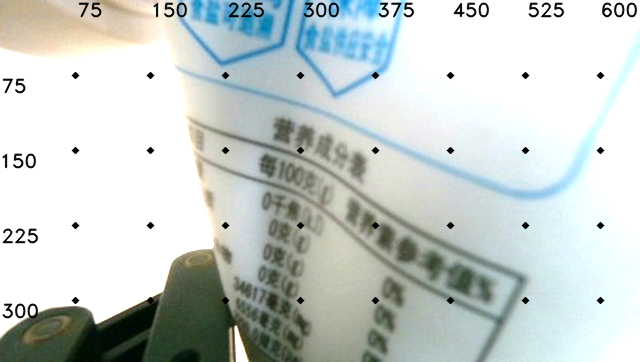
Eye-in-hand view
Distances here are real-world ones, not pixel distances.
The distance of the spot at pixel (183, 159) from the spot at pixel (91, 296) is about 9.6 centimetres.
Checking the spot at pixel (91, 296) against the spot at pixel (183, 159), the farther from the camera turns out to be the spot at pixel (183, 159).
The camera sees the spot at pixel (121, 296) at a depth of 15.0 centimetres.
